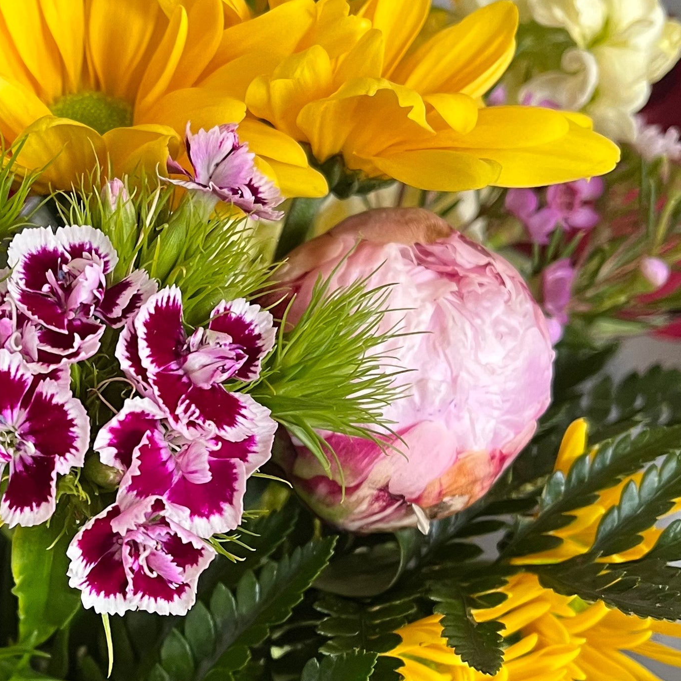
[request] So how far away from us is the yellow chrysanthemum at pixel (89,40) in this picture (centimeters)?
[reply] 34.0 cm
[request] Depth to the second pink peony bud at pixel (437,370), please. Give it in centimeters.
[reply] 31.7 cm
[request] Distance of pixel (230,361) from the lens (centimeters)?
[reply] 29.0 cm
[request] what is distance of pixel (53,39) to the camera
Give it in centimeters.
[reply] 33.8 cm
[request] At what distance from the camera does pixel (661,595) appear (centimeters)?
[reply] 32.3 cm
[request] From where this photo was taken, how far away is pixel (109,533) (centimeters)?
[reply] 29.6 cm
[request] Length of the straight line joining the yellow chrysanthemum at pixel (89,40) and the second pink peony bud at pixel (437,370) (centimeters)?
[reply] 8.7 cm
